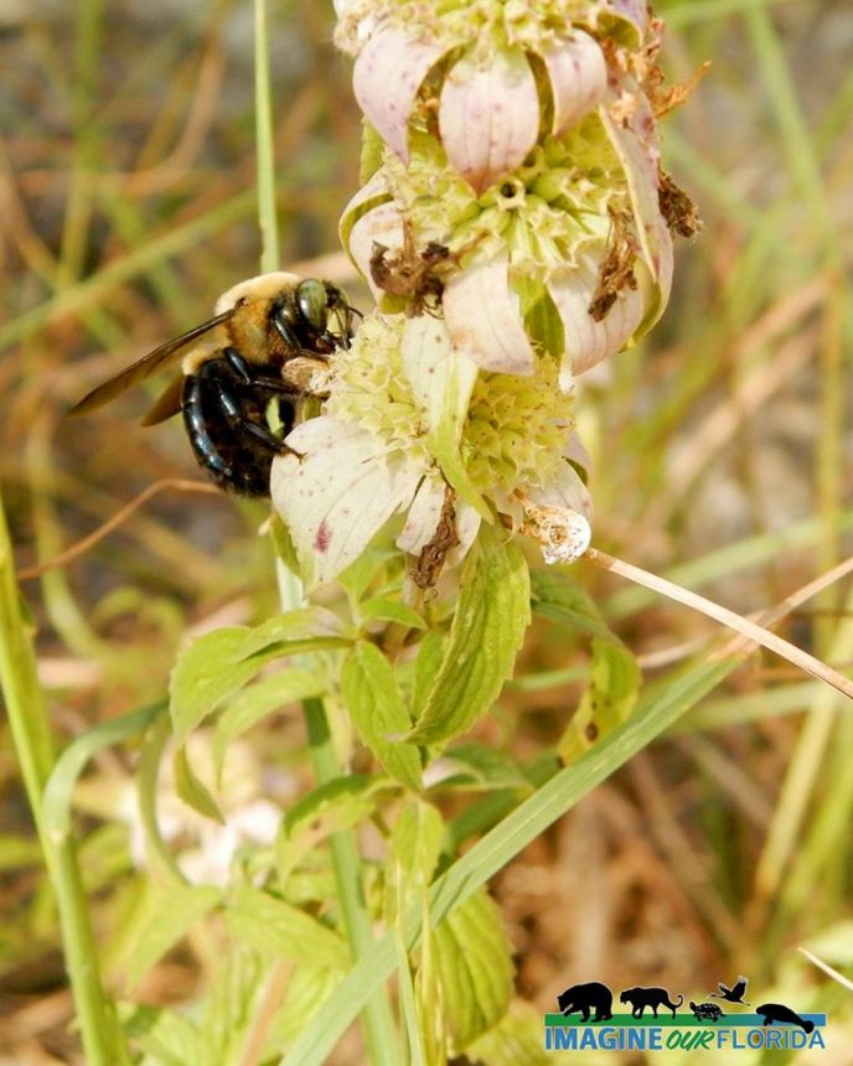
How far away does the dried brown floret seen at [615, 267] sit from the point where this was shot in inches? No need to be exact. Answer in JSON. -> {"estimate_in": 7}
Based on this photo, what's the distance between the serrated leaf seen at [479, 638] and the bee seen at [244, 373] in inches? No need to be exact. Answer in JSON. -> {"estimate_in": 2}
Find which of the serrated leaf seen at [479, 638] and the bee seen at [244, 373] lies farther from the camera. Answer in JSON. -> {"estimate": "bee"}
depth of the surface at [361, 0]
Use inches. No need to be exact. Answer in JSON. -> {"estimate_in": 7}
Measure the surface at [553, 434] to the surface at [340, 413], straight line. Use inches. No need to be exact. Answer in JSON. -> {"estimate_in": 1}
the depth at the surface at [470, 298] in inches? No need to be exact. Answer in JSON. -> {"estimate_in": 7}
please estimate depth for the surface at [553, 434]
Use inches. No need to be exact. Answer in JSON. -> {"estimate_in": 8}
